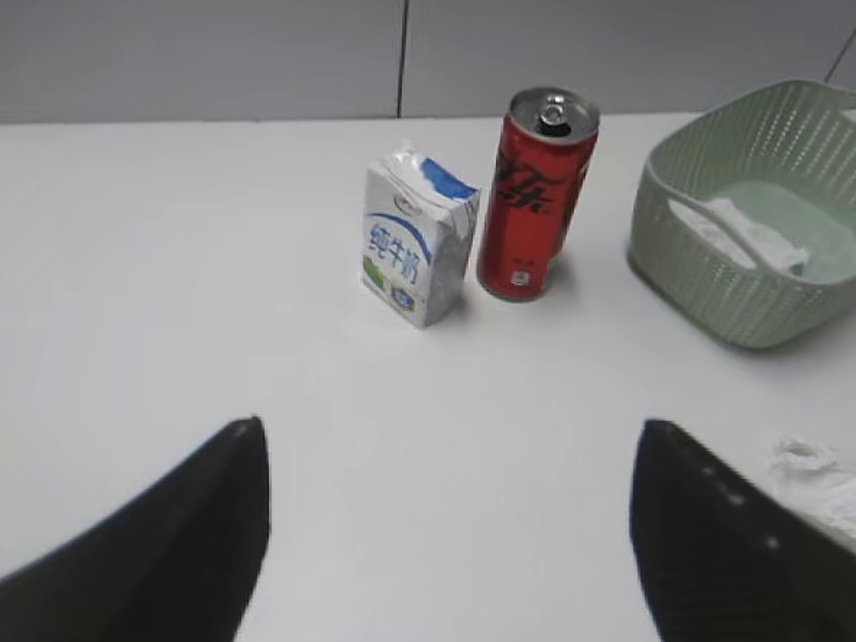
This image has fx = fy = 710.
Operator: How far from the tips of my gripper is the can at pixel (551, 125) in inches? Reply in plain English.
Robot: approx 13 inches
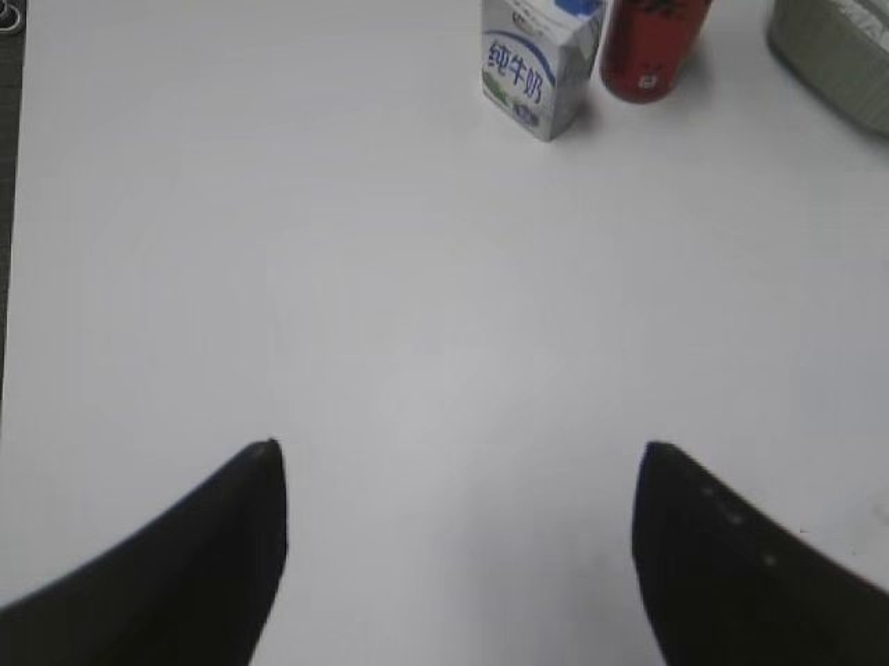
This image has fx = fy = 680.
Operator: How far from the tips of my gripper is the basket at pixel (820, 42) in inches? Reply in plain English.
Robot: approx 17 inches
